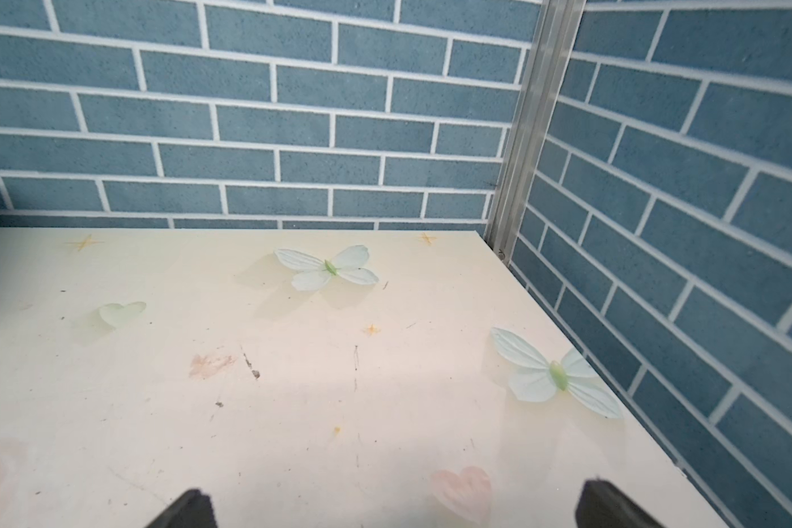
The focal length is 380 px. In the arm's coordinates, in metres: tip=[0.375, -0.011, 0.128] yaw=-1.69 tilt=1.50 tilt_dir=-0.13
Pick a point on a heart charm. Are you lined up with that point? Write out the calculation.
Heart charm: pixel (463, 492)
Where the gripper would land if lowered vertically: below the image
Error right in the image ≈ 0.055 m
Error up in the image ≈ 0.079 m
Image right, in the arm's axes = (cos(yaw), sin(yaw)) = (cos(-1.69), sin(-1.69)) = (-0.119, -0.993)
Image up, in the arm's axes = (-sin(yaw), cos(yaw)) = (0.993, -0.119)
Move = error right × image right + error up × image up = 0.055 × (-0.119, -0.993) + 0.079 × (0.993, -0.119) = (0.072, -0.064) m
Target = tip + move = (0.375, -0.011) + (0.072, -0.064) = (0.447, -0.075) m
Distance to move = √(0.072² + (-0.064)²) = 0.096 m
Lined up (within 0.02 m)? 0.096 ≥ 0.02, so no
